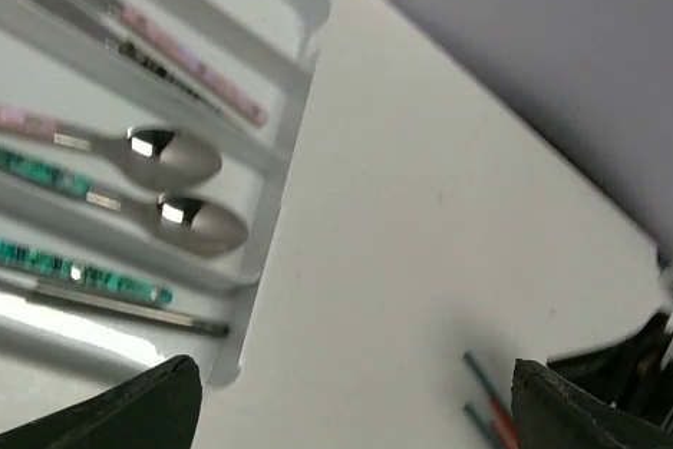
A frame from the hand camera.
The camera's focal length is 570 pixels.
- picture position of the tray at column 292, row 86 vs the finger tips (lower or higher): higher
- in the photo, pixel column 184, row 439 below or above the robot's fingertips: below
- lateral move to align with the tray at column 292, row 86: left: 6.1cm
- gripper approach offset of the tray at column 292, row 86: 33.2cm
